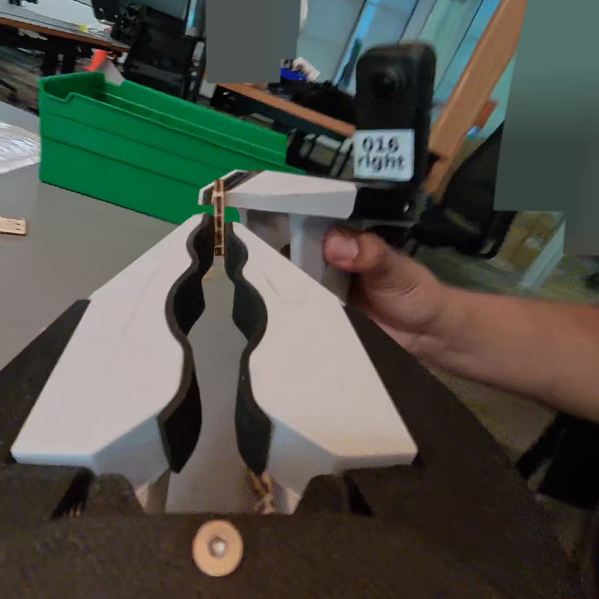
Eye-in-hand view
Taking the point at (485, 431) as the reference, how far behind it is the point at (18, 142) in depth? (in inches)
Answer:
The point at (18, 142) is 14.9 inches farther back.
What's the difference between how far the point at (302, 126) is and how far the point at (9, 302) is from the camera? (in inches)
Answer:
The gap is 54.0 inches.
Estimate depth: the point at (109, 195). (in inches)
Answer:
I'd estimate 16.2 inches.
Give me the depth of the point at (241, 507). (in inches)
Answer:
Maybe 8.2 inches.
How far off is the point at (269, 208) from whoever took this picture? (in inches)
Answer:
Somewhere near 6.6 inches.
